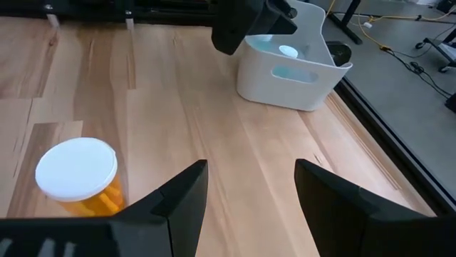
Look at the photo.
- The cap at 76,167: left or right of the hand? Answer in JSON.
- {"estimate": "left"}
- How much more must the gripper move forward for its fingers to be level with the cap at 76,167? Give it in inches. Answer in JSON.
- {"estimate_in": 1.4}
